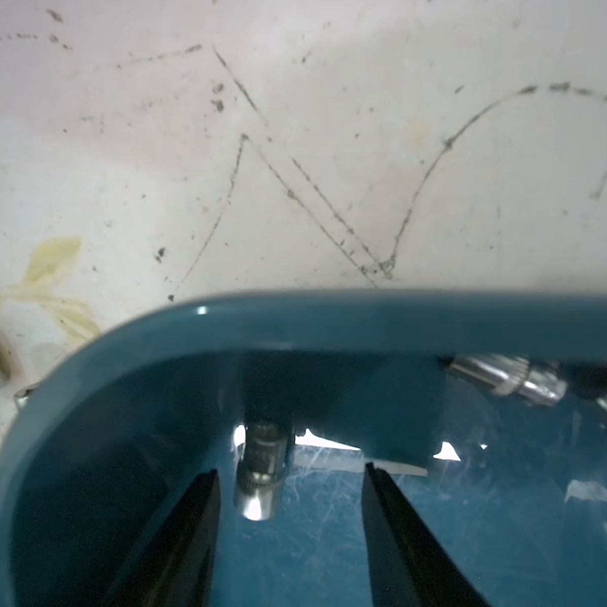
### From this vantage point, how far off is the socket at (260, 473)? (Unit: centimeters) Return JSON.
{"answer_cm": 11.2}

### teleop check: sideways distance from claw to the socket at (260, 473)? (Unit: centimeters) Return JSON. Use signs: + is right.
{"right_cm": -0.9}

